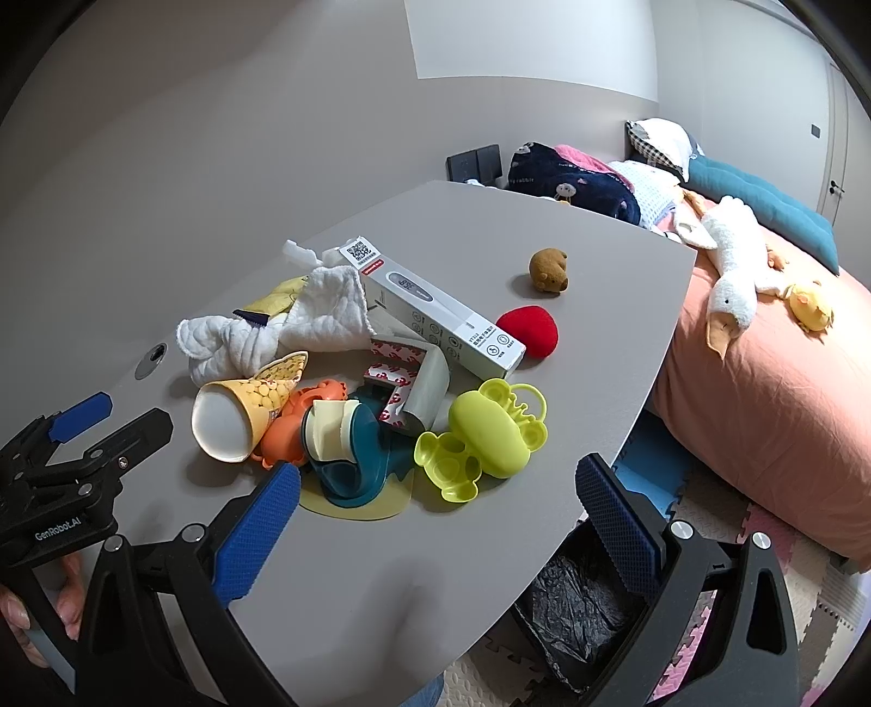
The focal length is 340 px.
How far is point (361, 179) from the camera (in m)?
0.49
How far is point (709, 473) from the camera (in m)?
0.78
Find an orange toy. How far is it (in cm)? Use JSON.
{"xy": [282, 442], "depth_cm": 18.5}
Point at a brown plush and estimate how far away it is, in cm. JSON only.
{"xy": [549, 276], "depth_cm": 28.2}
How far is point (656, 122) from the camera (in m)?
1.22
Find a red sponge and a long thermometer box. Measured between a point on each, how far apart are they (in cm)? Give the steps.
Red sponge: pixel (531, 325), depth ≈ 23.9 cm
Long thermometer box: pixel (473, 342), depth ≈ 22.2 cm
Offset across the image ≈ 4.7 cm
Depth offset = 23.9 − 22.2 = 1.7 cm
Straight-line distance = √(offset across the image² + depth offset²) = √(4.7² + 1.7²) = 5.0 cm
